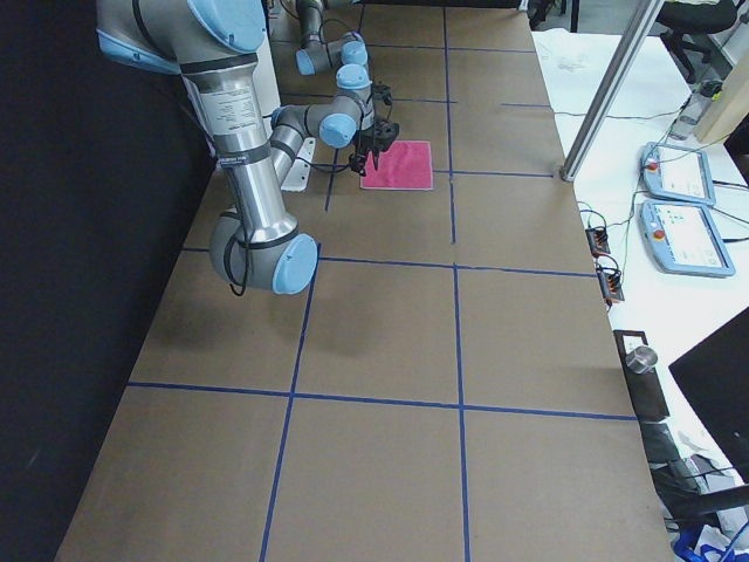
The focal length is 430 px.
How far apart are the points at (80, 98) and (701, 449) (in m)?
1.611
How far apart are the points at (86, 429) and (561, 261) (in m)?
1.322
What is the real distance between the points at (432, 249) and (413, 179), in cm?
30.6
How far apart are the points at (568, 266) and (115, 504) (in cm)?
124.8
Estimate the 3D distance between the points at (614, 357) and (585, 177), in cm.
79.3
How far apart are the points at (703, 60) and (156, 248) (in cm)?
426.6
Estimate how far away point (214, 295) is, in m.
1.183
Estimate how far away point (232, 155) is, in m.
0.693
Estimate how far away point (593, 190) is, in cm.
156.5
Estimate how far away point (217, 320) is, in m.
1.141
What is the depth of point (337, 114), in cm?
97.8
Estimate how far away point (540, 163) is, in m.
1.501
